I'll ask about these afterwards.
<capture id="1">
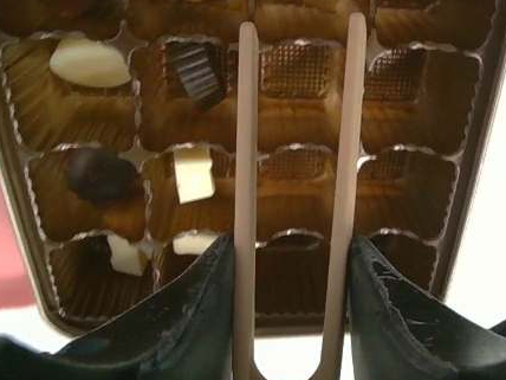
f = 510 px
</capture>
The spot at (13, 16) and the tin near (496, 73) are 0.17 m apart.
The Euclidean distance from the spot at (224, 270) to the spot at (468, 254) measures 0.22 m.
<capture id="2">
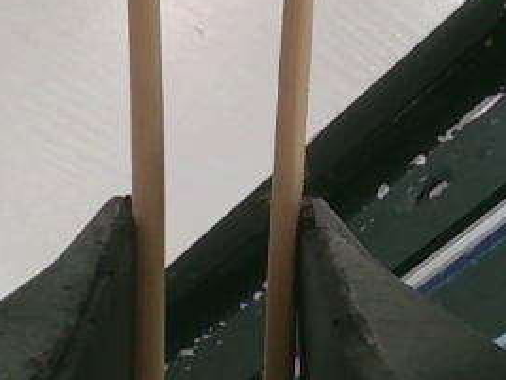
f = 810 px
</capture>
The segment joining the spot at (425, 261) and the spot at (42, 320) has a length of 0.27 m.
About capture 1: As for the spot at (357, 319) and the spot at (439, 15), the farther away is the spot at (439, 15).
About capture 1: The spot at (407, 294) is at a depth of 0.09 m.
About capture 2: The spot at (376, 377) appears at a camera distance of 0.07 m.
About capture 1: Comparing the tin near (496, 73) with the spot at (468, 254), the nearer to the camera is the tin near (496, 73).
